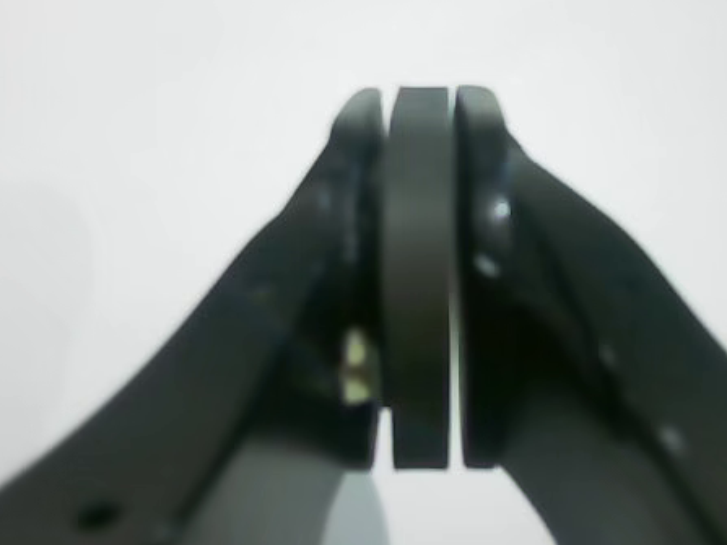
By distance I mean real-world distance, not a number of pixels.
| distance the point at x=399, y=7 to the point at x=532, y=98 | 0.038 m. |
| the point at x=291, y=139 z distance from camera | 0.204 m. |
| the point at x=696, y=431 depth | 0.065 m. |
